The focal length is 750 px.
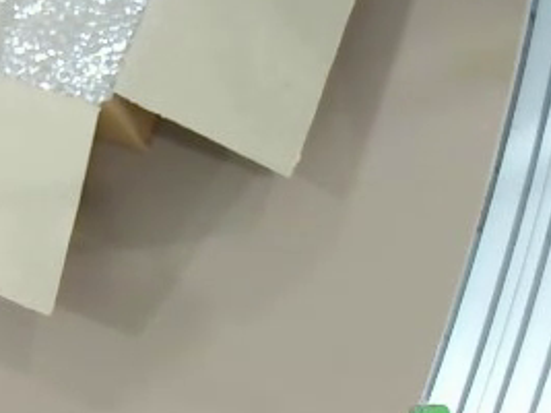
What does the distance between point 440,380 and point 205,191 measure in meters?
0.259

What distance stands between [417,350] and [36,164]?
0.260 m

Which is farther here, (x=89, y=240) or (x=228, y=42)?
(x=89, y=240)

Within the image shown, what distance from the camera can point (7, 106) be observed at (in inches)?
16.24

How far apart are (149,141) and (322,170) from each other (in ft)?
0.386

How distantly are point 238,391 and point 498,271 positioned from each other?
0.262m

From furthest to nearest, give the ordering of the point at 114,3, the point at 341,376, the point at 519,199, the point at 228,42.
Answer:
the point at 519,199 → the point at 114,3 → the point at 341,376 → the point at 228,42

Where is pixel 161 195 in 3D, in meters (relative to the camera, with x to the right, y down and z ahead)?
(-0.075, -0.008, 0.492)

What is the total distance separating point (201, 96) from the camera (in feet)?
1.361

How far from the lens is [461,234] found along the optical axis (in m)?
0.475

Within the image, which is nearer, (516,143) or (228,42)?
(228,42)

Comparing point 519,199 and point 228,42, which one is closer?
point 228,42

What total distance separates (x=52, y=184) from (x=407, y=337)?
0.237m

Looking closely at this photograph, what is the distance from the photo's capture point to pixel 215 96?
420 millimetres

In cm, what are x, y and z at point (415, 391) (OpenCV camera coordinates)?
(9.0, 11.5, 45.9)

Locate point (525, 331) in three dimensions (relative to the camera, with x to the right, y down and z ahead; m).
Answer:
(0.211, 0.102, 0.599)

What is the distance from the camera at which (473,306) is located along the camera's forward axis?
23.79 inches

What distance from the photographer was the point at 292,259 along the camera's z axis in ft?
1.571

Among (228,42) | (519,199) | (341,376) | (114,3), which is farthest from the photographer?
(519,199)

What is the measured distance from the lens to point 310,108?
17.76 inches

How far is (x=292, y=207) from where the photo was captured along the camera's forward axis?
48.5 cm

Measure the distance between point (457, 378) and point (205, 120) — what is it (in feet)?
1.054

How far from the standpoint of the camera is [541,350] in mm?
595
